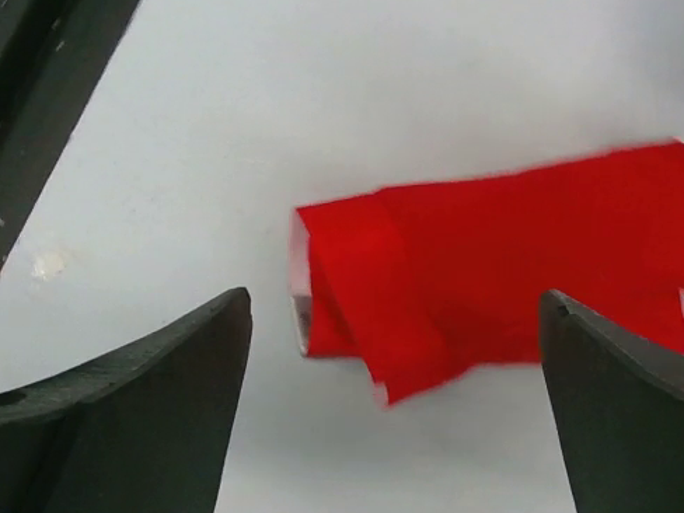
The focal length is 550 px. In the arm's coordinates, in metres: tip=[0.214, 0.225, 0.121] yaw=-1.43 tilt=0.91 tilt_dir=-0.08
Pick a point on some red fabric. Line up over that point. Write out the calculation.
Red fabric: pixel (432, 272)
Going straight down, the gripper lands at: (329, 273)
Gap right in the picture: about 0.041 m
Gap up in the picture: about 0.001 m
Picture right, in the arm's axes = (cos(yaw), sin(yaw)) = (cos(-1.43), sin(-1.43)) = (0.140, -0.990)
Picture up, in the arm's axes = (-sin(yaw), cos(yaw)) = (0.990, 0.140)
Move = gap right * picture right + gap up * picture up = 0.041 * (0.140, -0.990) + 0.001 * (0.990, 0.140) = (0.007, -0.040) m
New position = tip + move = (0.214, 0.225) + (0.007, -0.040) = (0.221, 0.185) m
Distance to move = sqrt(0.007^2 + (-0.040)^2) = 0.041 m
Lined up already (within 0.02 m)? 0.041 >= 0.02, so no
